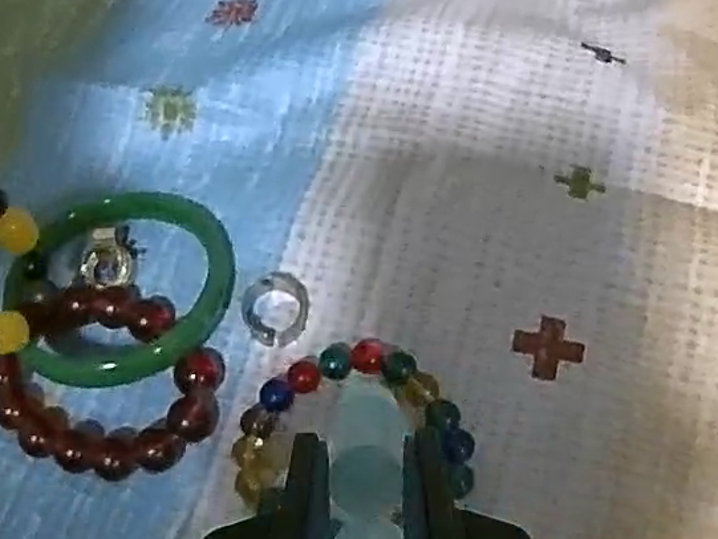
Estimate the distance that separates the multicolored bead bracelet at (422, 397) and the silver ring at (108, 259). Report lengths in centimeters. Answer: approx. 11 centimetres
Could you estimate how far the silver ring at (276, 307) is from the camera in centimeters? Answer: approx. 24 centimetres
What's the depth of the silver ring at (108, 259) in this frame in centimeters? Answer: approx. 25 centimetres
